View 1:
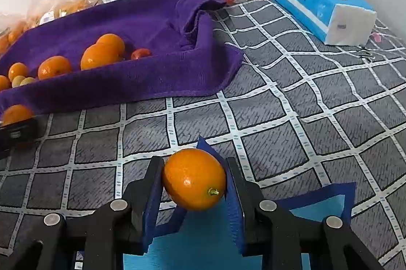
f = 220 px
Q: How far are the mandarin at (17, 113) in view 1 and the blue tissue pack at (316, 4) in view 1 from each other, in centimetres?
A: 32.7 cm
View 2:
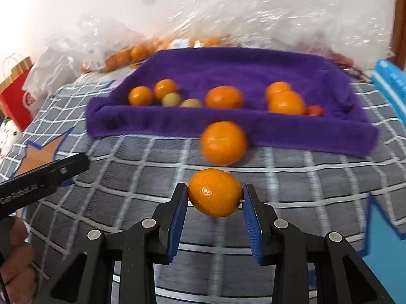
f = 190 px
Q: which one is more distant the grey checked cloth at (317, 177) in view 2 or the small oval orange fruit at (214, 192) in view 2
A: The grey checked cloth
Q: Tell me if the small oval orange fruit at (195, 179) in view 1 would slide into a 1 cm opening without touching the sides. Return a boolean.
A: False
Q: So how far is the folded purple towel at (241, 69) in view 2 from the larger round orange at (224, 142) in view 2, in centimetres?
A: 20.4 cm
